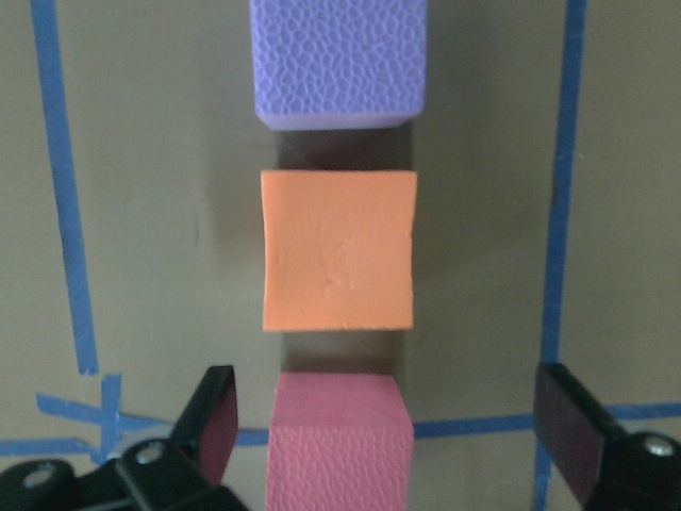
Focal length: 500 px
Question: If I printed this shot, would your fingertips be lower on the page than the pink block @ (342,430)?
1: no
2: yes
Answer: 1

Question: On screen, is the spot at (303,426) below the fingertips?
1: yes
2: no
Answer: 1

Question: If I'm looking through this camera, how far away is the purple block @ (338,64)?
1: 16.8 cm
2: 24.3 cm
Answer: 1

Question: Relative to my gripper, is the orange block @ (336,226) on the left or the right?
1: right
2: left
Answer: 2

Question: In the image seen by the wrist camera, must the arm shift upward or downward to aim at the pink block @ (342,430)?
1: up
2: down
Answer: 2

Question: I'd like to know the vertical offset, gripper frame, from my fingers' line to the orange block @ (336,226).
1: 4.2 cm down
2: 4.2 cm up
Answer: 2

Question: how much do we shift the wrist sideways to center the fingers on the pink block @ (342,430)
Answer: 1.5 cm to the left.

